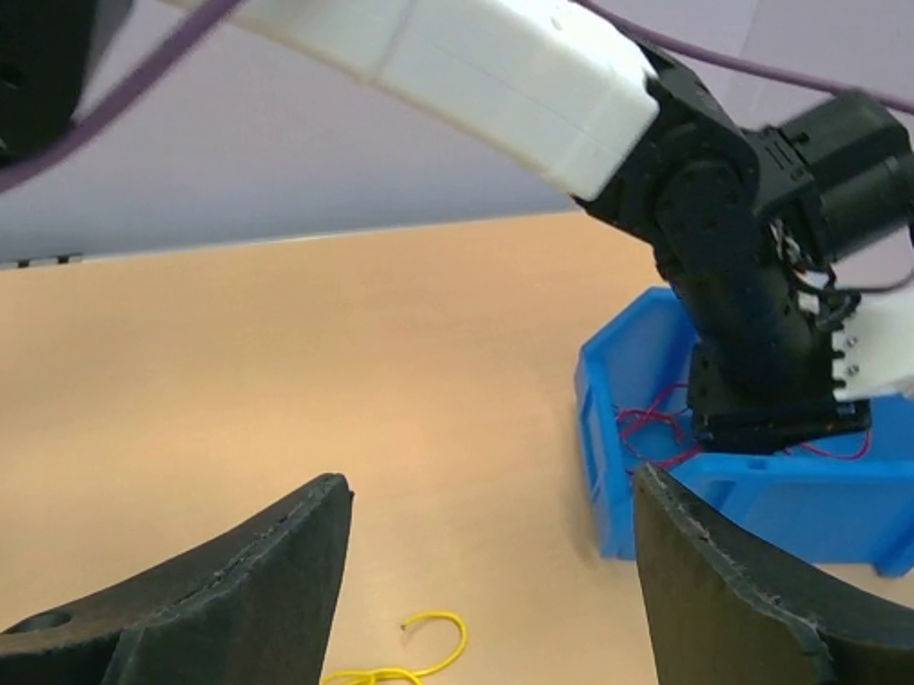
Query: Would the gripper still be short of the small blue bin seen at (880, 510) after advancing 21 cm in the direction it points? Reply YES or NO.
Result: NO
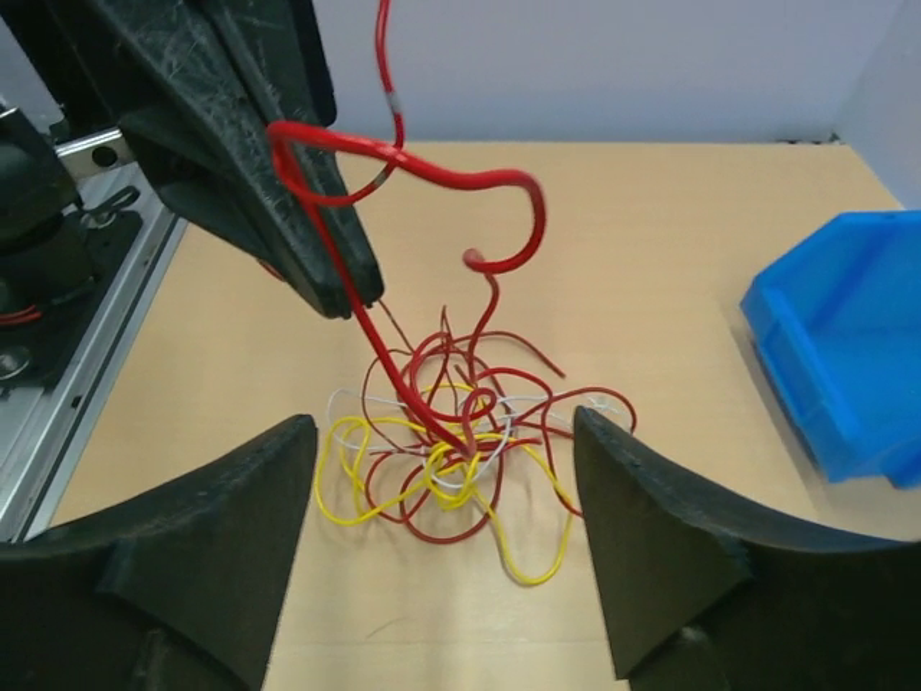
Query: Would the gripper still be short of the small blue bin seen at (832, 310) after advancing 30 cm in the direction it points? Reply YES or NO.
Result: NO
